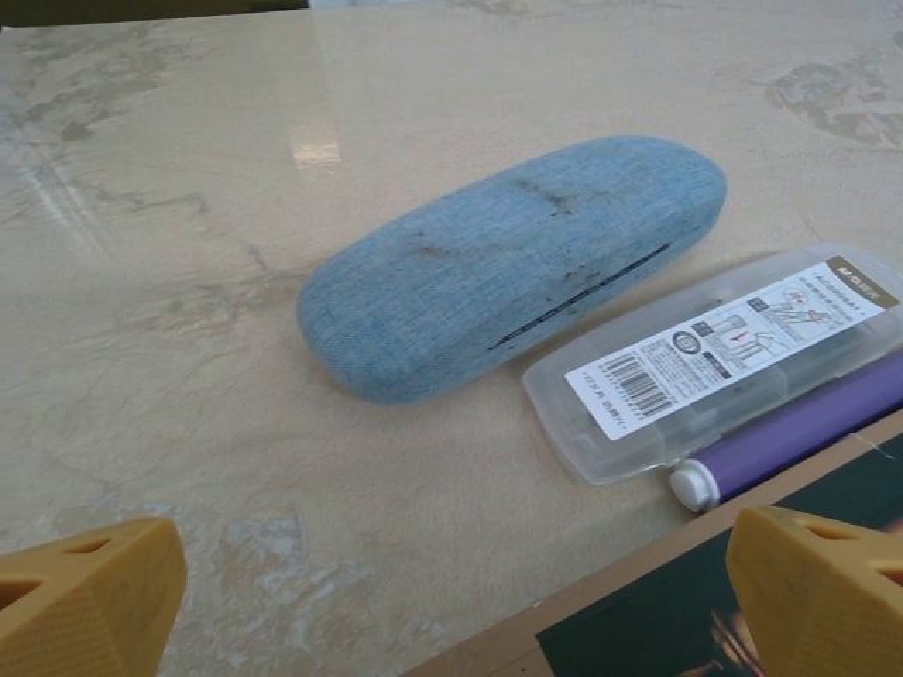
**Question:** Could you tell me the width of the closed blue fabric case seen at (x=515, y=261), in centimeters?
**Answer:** 5.9 cm

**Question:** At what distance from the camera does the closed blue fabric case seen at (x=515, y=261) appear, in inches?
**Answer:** Around 6.4 in.

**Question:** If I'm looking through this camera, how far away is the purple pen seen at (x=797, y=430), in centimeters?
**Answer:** 15.2 cm or so.

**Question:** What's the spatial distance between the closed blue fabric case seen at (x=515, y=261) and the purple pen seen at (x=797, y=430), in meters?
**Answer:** It comes to 0.092 m.

